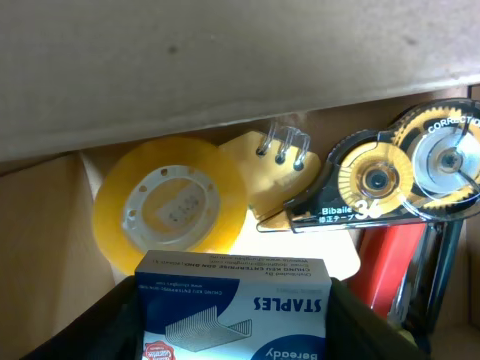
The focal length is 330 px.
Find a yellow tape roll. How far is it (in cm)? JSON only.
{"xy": [190, 209], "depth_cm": 13.4}
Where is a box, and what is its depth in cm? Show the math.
Location: (234, 306)
Endpoints: (141, 305), (326, 305)
Size in the image = 326 - 141 = 185 px
Physical size ≈ 4.7 cm
Distance = focal length · physical size / size in the image = 330 · 4.7 / 185 = 8.4 cm
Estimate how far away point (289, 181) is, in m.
0.136
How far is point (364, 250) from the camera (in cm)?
15.2
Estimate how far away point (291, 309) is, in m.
0.081
